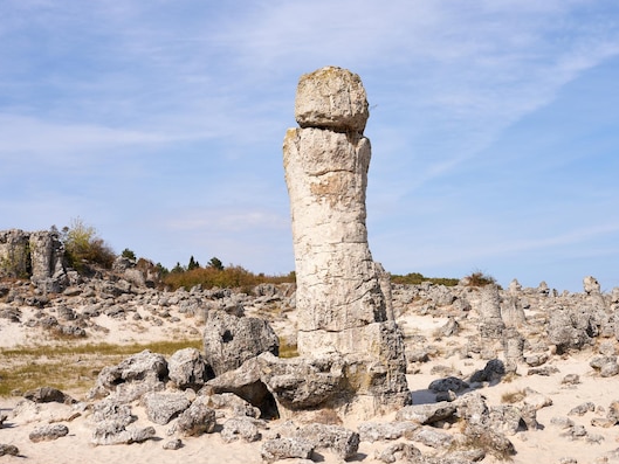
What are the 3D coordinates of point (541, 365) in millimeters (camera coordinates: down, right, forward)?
(3334, 5790, 17307)

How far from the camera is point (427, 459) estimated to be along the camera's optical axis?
9.76 m

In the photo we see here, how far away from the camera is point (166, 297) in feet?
113

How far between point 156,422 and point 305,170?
16.6ft

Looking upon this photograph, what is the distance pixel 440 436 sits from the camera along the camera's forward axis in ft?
34.4

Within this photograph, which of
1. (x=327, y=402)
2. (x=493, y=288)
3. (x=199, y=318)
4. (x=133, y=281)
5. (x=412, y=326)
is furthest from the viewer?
(x=133, y=281)

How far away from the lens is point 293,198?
12.6m

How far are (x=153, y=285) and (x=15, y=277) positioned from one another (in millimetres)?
8426

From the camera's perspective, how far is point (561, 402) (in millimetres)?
13642

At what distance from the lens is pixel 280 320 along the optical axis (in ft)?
104

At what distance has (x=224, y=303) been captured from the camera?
34.7 meters

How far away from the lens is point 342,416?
459 inches

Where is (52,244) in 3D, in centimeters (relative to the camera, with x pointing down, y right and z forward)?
(68, -1370, 3662)

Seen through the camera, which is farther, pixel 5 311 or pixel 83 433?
pixel 5 311

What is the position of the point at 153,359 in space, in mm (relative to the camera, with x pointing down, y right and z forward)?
(2713, -3311, 14654)

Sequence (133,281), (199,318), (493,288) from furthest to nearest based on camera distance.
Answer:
(133,281), (199,318), (493,288)

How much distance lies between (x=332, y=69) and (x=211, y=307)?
22427mm

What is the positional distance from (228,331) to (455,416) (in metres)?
4.77

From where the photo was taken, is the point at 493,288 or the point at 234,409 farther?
the point at 493,288

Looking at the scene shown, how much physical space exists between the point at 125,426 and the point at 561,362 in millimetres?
10927

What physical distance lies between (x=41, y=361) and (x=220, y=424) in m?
13.7

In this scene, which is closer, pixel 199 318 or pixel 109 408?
pixel 109 408

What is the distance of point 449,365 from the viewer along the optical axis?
61.6ft
